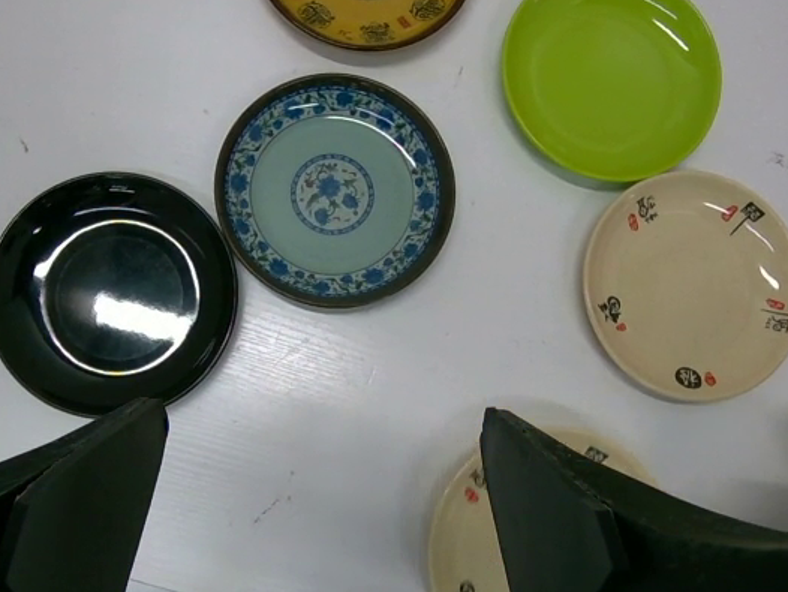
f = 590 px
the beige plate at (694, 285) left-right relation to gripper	right
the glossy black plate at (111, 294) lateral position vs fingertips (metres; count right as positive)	-0.138
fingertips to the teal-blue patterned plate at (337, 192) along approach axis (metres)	0.238
